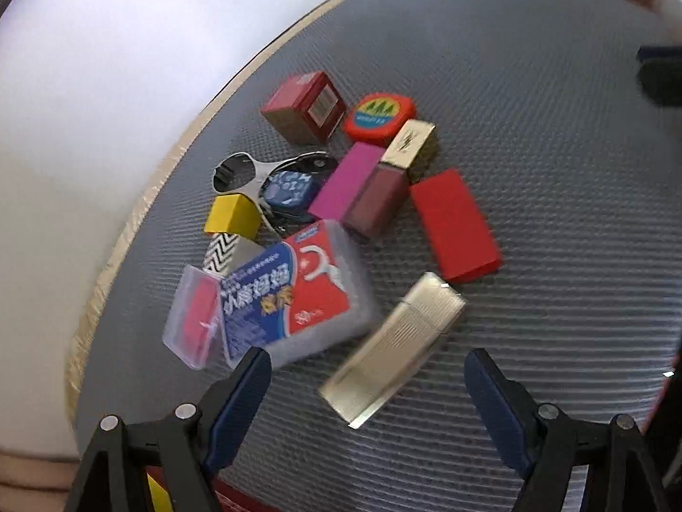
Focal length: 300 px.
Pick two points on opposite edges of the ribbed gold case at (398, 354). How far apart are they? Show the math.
Real size ≈ 3.0 cm
Opposite edges: (373, 332), (417, 372)
Size in the image = √((417 − 373)² + (372 − 332)²) = 59 px
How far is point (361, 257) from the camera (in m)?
0.178
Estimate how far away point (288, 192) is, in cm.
19.0
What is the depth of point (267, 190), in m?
0.199
